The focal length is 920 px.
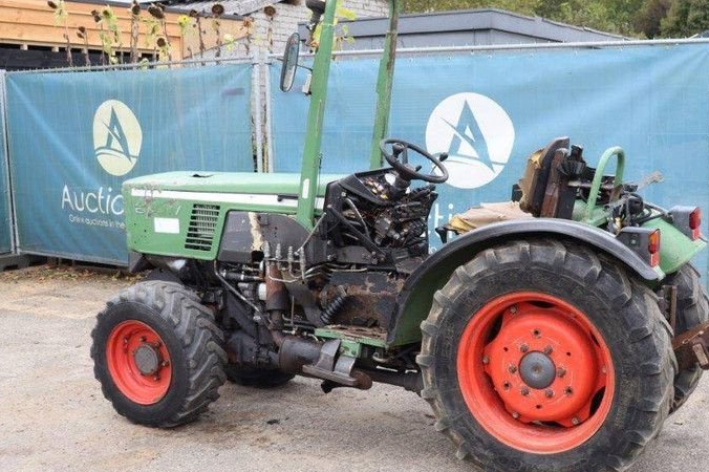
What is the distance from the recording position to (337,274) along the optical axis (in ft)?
15.7

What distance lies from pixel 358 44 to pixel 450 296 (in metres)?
14.6

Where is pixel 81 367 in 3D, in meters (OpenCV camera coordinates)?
(-1.90, 0.92, 6.52)

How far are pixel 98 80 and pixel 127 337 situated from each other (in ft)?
15.7

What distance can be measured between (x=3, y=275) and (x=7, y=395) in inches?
179

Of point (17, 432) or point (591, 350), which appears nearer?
point (591, 350)

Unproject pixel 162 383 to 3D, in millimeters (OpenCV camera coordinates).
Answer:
(-1061, 814, 5139)

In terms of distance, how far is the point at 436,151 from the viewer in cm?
735

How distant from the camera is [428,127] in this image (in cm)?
730

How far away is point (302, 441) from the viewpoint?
4912 millimetres

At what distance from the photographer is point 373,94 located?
760 centimetres

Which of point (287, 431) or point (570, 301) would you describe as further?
point (287, 431)

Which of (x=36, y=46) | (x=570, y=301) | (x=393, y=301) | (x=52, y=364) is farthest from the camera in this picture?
(x=36, y=46)

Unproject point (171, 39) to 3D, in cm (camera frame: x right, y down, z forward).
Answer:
(-288, -311, 1460)

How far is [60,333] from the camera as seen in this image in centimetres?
755

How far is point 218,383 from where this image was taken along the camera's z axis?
502 centimetres

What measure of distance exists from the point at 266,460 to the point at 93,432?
1.11 m

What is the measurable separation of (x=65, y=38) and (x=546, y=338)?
34.4 feet

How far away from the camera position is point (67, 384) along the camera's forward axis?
610 centimetres

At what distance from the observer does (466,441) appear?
13.7 ft

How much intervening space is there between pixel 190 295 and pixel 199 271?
37 centimetres

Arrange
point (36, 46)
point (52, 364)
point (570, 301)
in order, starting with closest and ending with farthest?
point (570, 301) < point (52, 364) < point (36, 46)
